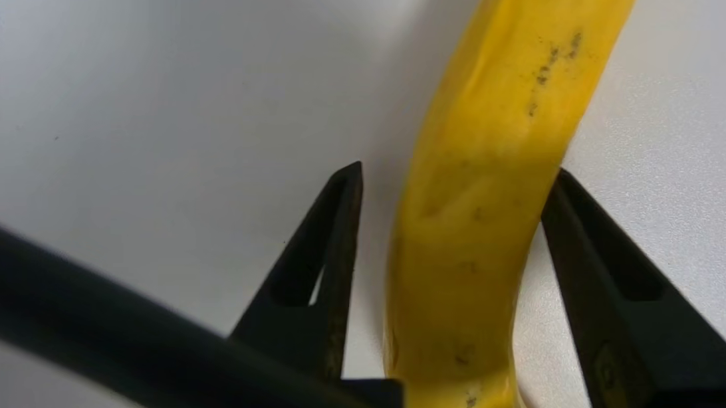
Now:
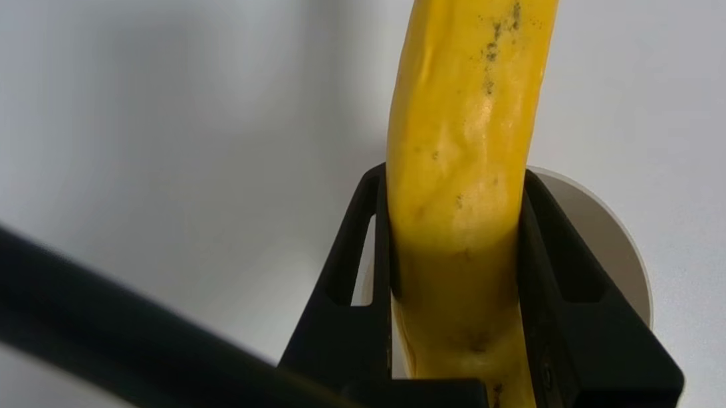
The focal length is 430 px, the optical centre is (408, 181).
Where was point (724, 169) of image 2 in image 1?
out of view
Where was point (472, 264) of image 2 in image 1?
moved
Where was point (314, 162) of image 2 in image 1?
out of view
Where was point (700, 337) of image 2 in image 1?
out of view
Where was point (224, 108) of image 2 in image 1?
out of view
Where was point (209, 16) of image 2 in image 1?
out of view
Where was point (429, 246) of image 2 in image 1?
moved
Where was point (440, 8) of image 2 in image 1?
moved
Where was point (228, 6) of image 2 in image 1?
out of view
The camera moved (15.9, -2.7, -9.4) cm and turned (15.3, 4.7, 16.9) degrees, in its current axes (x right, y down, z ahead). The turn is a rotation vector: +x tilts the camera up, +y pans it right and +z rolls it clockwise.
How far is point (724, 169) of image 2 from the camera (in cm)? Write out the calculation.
In image 1: out of view, so can't triangulate
Depth: about 23.0 cm
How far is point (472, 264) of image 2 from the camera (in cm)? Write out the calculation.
In image 1: it moved, so can't triangulate
Depth: about 9.6 cm
